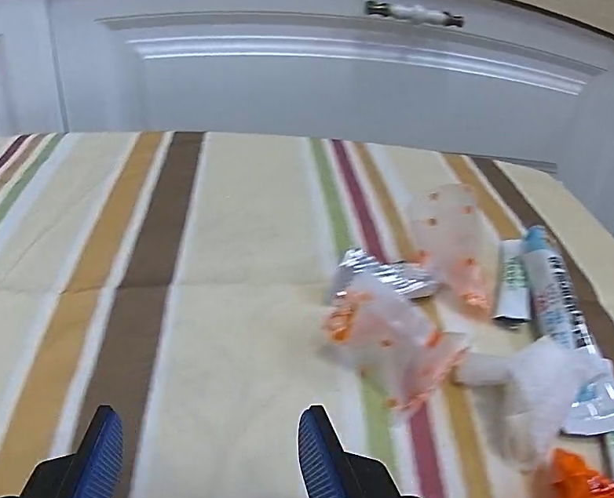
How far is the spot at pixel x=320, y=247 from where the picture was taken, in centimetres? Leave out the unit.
30.2

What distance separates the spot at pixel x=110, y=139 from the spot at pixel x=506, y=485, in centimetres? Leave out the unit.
40.9

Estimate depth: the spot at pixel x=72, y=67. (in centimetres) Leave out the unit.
45.5

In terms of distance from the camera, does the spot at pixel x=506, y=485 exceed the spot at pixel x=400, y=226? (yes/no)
No

